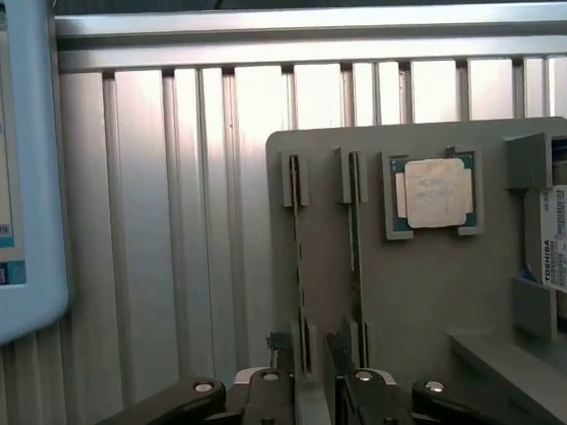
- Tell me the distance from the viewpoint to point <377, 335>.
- 26.7 cm
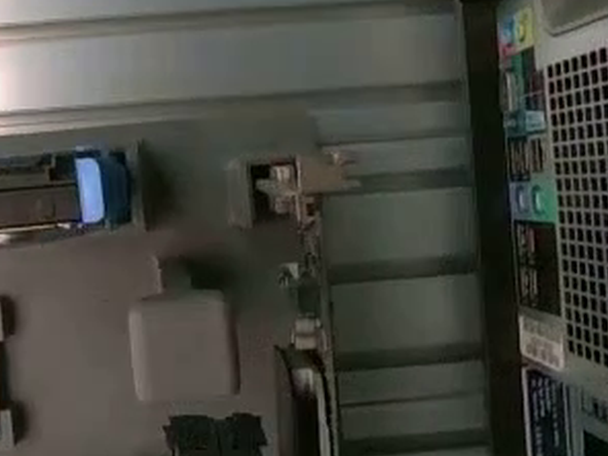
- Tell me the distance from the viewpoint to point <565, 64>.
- 31.3 cm
